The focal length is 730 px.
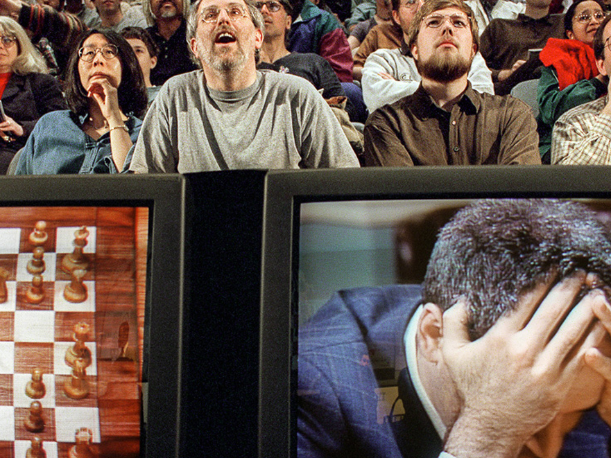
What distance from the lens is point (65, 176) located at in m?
0.85

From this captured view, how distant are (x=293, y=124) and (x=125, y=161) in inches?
22.0

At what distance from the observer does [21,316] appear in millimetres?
815

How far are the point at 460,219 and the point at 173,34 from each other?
3.04m

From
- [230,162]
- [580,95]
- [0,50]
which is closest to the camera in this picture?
[230,162]

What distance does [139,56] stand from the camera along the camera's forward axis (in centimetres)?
310

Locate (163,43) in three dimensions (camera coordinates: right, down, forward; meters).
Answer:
(-0.70, -0.91, 3.57)

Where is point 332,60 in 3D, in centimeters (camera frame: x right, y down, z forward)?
(13, -83, 363)

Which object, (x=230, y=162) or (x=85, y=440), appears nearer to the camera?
(x=85, y=440)

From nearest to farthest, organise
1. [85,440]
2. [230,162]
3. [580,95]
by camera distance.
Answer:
[85,440], [230,162], [580,95]

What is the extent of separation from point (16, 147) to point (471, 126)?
1744 mm

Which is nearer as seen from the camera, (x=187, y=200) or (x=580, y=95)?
(x=187, y=200)

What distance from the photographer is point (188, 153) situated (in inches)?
81.8

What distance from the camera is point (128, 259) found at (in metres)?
0.82

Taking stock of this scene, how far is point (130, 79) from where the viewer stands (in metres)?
2.55

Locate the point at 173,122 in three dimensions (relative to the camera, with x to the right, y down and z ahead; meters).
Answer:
(-0.39, -0.31, 2.12)

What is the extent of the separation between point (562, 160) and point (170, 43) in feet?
6.85

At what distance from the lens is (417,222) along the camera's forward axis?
32.3 inches

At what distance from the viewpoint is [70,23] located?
3823 mm

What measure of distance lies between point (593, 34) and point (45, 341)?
3.15 metres

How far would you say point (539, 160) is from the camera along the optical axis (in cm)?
234

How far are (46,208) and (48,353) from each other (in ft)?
0.55

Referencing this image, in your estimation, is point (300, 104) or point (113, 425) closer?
point (113, 425)
